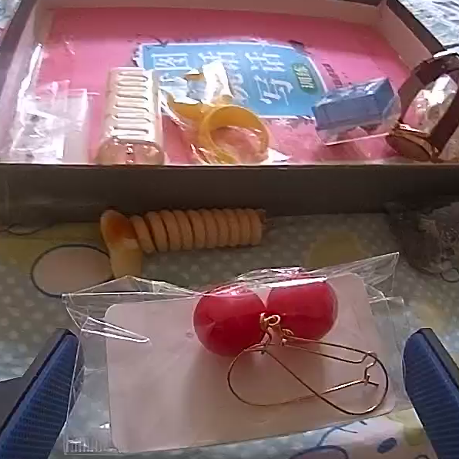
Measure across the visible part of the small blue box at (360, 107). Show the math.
True size ≈ 4.8 cm
Edges: (314, 119), (397, 99)
Size in the image = √((397 - 314)² + (119 - 99)²) = 85 px
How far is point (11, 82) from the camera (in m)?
0.24
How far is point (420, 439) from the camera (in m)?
0.16
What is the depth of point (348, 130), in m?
0.26
